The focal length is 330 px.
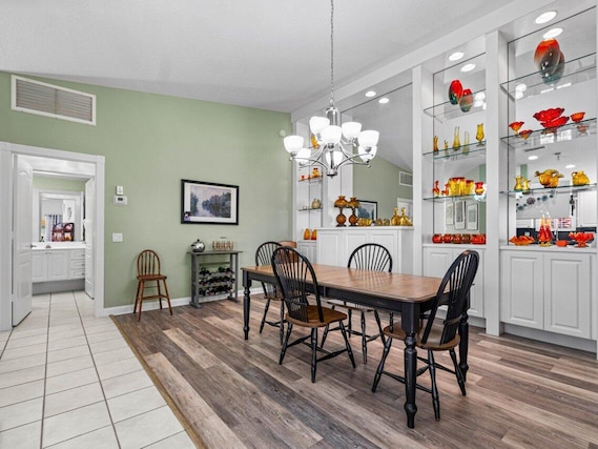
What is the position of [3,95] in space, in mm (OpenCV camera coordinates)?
(-3433, -1504, 3801)

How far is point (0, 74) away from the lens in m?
3.79

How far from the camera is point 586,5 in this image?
2839 millimetres

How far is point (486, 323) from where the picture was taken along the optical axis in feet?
11.3

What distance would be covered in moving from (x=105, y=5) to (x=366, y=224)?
3850 mm

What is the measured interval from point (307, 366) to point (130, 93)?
14.1ft

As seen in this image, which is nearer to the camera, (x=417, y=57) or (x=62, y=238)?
(x=417, y=57)

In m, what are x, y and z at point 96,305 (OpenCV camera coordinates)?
(-2.65, 1.06, 4.27)

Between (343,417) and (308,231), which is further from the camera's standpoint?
(308,231)

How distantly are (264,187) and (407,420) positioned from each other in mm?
4432

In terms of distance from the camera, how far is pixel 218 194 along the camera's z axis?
5.27 metres

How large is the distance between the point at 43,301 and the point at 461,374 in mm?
5939

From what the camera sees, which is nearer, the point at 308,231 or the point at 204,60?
the point at 204,60

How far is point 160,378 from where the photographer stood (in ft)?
8.18

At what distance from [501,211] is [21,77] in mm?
5642

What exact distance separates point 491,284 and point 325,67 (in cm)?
319

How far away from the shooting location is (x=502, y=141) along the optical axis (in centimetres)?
337

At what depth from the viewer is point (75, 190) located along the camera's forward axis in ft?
21.0

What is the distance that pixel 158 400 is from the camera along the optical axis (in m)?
2.18

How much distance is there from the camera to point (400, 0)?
2942mm

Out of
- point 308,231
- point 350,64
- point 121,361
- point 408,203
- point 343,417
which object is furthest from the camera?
point 408,203

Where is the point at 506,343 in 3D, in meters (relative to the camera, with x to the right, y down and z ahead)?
(1.97, 1.13, 3.12)

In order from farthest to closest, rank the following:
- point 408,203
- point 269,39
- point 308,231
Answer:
point 408,203, point 308,231, point 269,39
